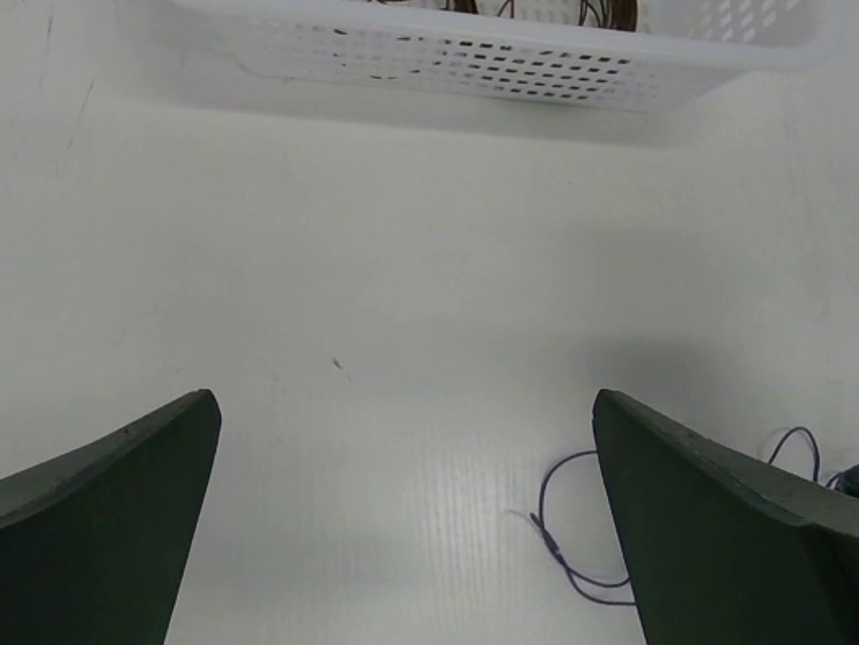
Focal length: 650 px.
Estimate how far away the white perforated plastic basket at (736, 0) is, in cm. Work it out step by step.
Physical size ≈ 35.9 cm
Edge pixels: (194, 19), (838, 19)
Apparent size = 838 - 194 = 644 px
Distance from the camera = focal length · physical size / apparent size = 650 · 35.9 / 644 = 36.2 cm
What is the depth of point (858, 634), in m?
0.06
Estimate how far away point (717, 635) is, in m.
0.09
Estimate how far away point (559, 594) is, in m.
0.34
